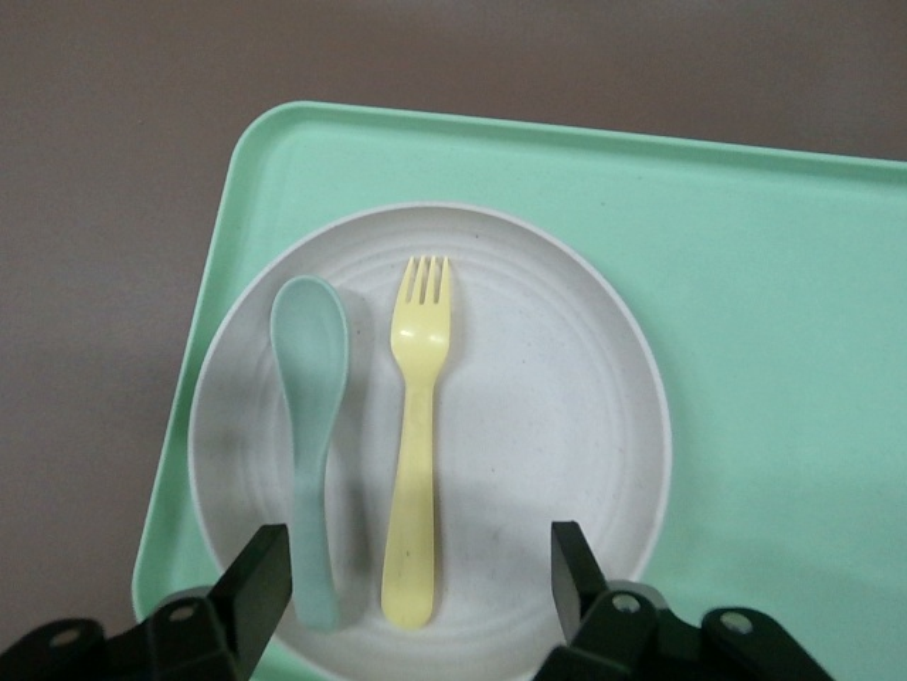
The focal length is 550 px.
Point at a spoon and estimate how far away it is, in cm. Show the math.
Location: (309, 336)
Edge pixels: (309, 277), (309, 626)
Size in the image = 626 - 277 = 349 px
Physical size ~ 13.8 cm
Distance from the camera = focal length * physical size / size in the image = 550 * 13.8 / 349 = 21.7 cm
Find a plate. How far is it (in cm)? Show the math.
Location: (553, 432)
Edge pixels: (189, 441), (669, 441)
Size in the image = 669 - 189 = 480 px
Physical size ~ 18.9 cm
Distance from the camera = focal length * physical size / size in the image = 550 * 18.9 / 480 = 21.7 cm
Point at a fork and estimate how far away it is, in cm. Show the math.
Location: (420, 327)
Edge pixels: (402, 627), (424, 258)
Size in the image = sqrt((424 - 402)**2 + (627 - 258)**2) = 370 px
Physical size ~ 15.2 cm
Distance from the camera = focal length * physical size / size in the image = 550 * 15.2 / 370 = 22.6 cm
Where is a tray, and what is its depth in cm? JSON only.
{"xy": [754, 261], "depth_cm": 22.7}
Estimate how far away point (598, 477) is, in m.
0.22
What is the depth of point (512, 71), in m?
0.26
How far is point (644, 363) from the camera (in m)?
0.21
